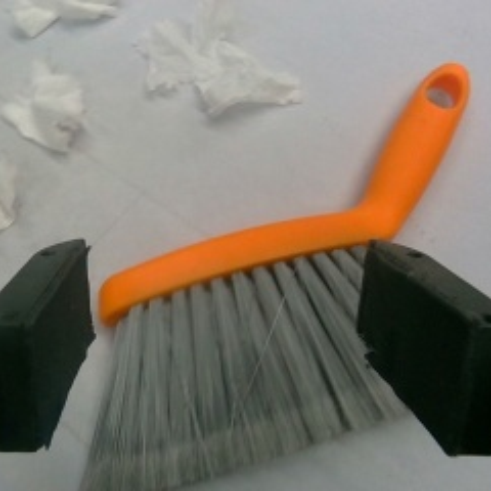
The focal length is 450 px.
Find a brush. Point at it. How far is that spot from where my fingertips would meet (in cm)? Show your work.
Where the fingertips would meet: at (220, 270), depth ~ 11.2 cm
Brush: at (244, 381), depth ~ 14.8 cm
Ahead = object depth - fingertip depth = 14.8 - 11.2 = 3.6 cm
Right of the fingertips ~ 1.1 cm
Down from the fingertips ~ 3.9 cm
Straight-line distance = sqrt(ahead**2 + right**2 + down**2) = sqrt(3.6**2 + 1.1**2 + 3.9**2) = 5.4 cm
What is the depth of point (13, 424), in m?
0.069
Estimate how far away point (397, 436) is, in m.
0.152
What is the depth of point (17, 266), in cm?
18.4
